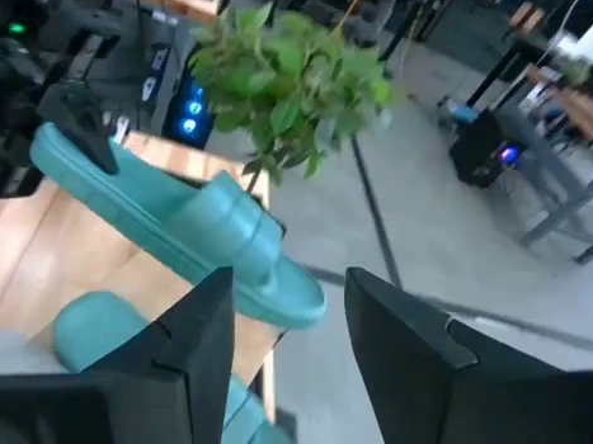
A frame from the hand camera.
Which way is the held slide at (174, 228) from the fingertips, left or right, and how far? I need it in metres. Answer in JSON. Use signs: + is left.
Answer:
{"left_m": 0.071}
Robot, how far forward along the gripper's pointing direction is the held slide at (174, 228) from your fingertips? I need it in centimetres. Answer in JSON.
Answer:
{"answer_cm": 17.3}
